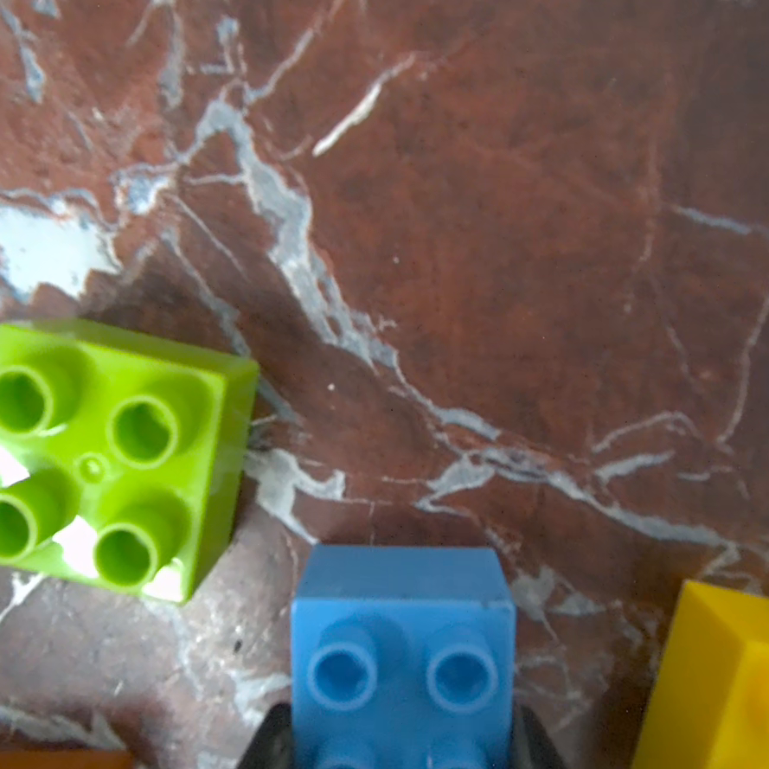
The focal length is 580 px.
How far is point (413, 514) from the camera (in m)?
0.100
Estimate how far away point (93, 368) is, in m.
0.078
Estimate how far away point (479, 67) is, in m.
0.089
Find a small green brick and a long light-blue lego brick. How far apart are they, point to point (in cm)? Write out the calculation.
Small green brick: at (118, 412), depth ≈ 7.3 cm
Long light-blue lego brick: at (400, 614), depth ≈ 8.2 cm
Difference in the image plane ≈ 4.5 cm
Depth difference = 8.2 − 7.3 = 0.9 cm
Straight-line distance = √(difference in the image plane² + depth difference²) = √(4.5² + 0.9²) = 4.6 cm
